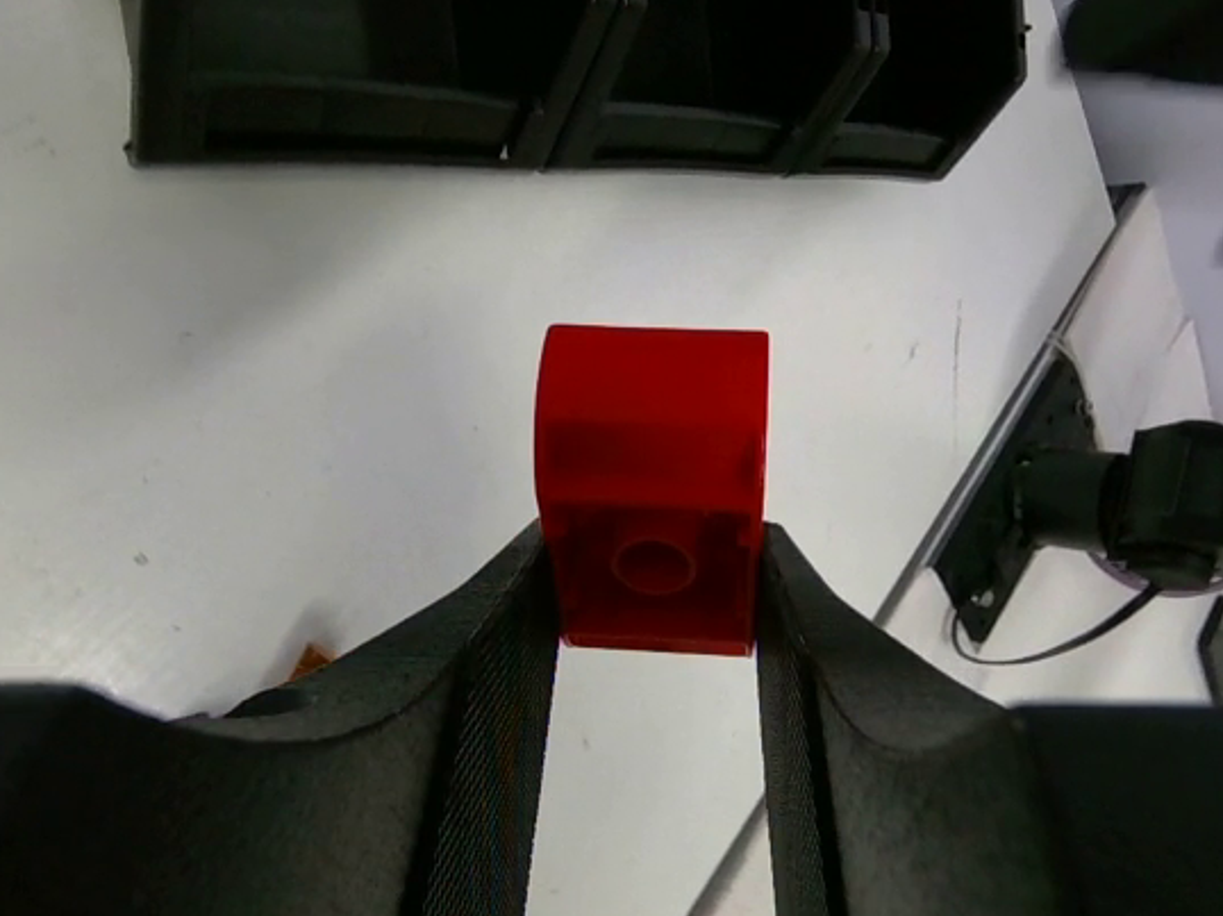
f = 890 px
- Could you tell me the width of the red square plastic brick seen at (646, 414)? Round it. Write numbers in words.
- Three centimetres.
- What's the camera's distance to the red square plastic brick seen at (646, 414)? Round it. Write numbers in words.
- Twelve centimetres.
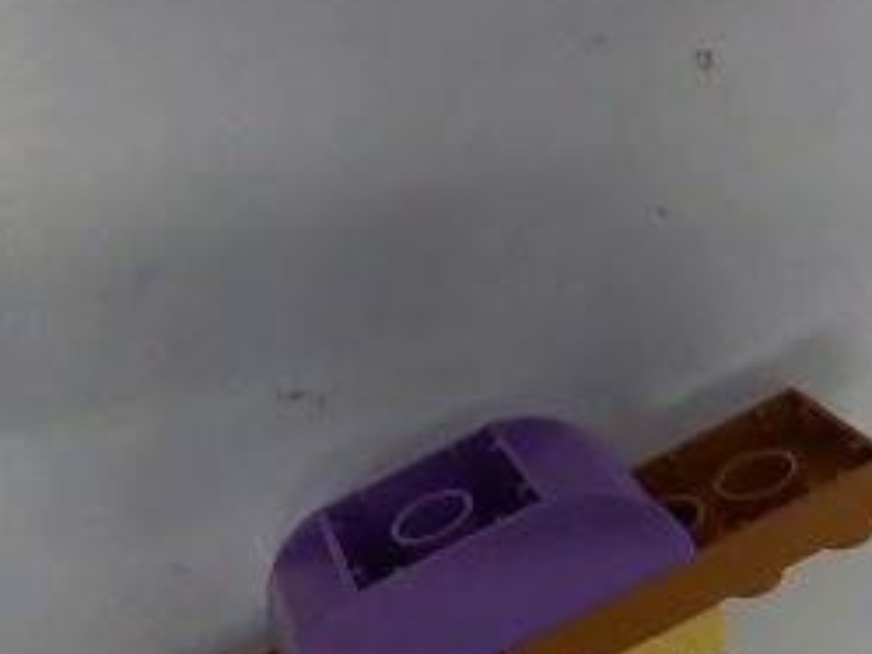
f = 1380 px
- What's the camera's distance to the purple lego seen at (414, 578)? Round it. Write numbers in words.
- Nineteen centimetres.
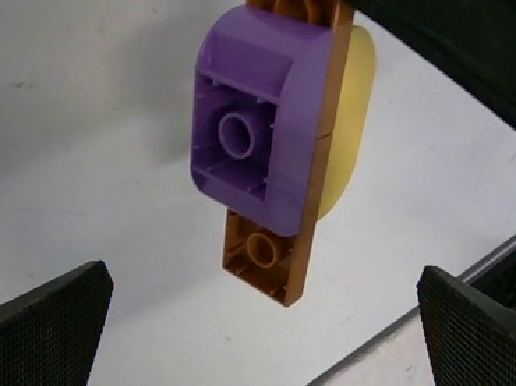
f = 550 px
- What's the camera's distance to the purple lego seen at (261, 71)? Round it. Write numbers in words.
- Fourteen centimetres.
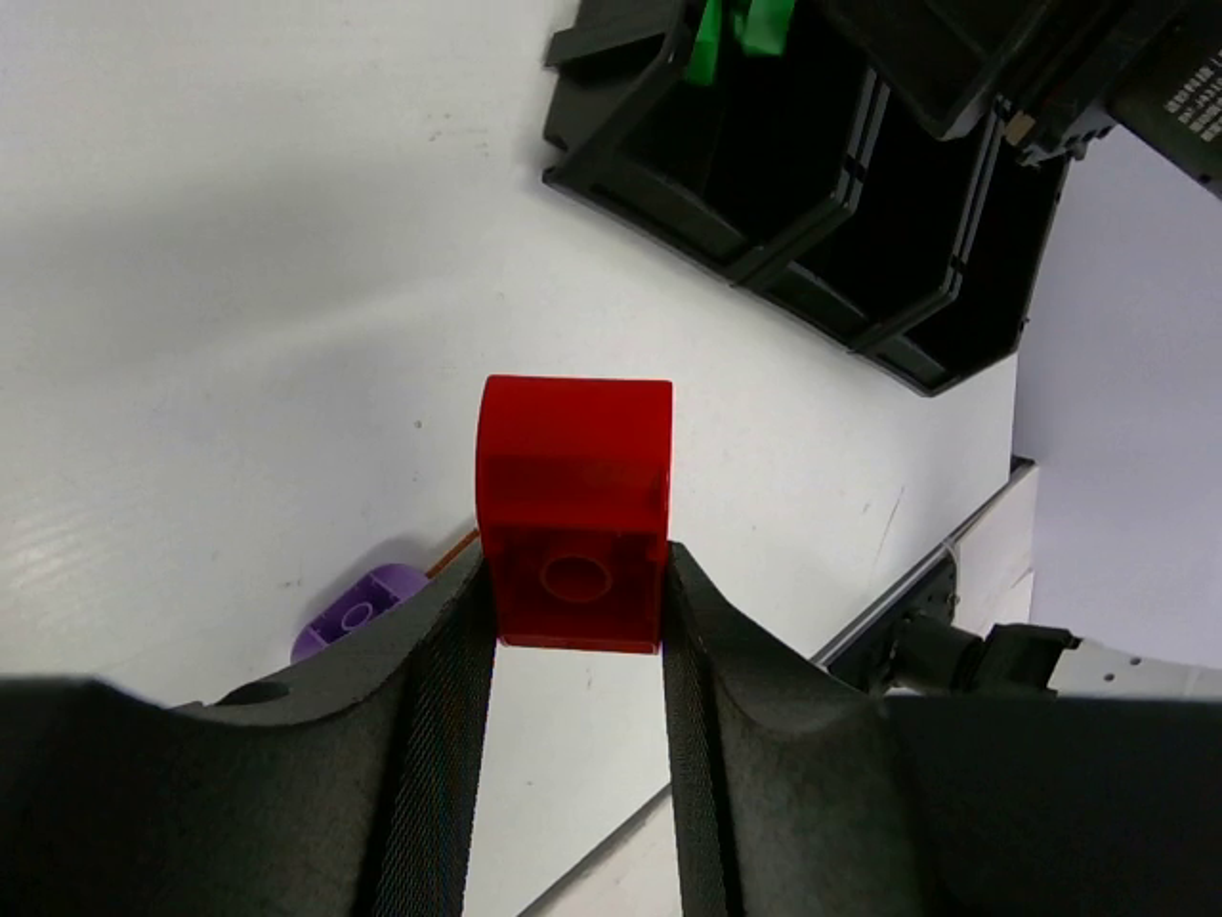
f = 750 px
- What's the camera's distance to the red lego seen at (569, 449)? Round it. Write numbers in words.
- Twelve centimetres.
